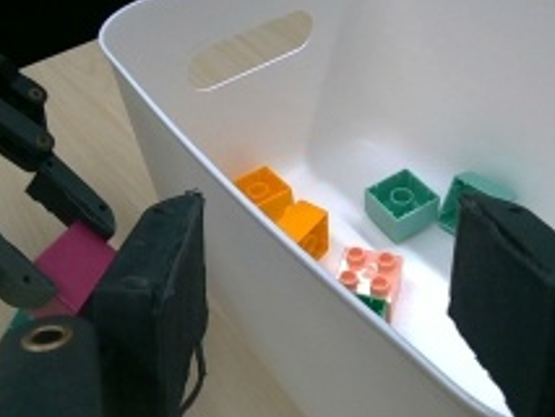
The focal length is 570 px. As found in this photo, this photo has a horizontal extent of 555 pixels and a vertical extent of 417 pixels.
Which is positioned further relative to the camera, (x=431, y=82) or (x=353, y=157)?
(x=353, y=157)

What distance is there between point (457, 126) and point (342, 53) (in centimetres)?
8.3

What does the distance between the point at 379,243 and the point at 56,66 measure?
1.173 feet

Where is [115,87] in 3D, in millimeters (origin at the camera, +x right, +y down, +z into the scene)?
(-140, -105, 489)

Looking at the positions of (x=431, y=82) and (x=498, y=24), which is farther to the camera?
(x=431, y=82)

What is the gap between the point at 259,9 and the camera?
0.304 m

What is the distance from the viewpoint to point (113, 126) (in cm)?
44.9

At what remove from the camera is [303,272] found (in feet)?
0.507

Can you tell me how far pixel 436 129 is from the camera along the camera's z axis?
345mm

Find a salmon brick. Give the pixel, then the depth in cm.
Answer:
(371, 269), 29.6 cm

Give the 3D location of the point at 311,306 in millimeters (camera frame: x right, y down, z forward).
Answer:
(10, 28, 166)

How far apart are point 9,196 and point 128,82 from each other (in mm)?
231

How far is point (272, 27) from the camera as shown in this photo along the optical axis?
0.539 metres

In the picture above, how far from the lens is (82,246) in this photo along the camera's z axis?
0.745 feet

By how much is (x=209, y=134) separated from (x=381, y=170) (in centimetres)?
11.8

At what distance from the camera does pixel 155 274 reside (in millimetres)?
73

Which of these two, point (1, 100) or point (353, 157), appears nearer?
point (1, 100)

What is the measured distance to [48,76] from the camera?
20.05 inches
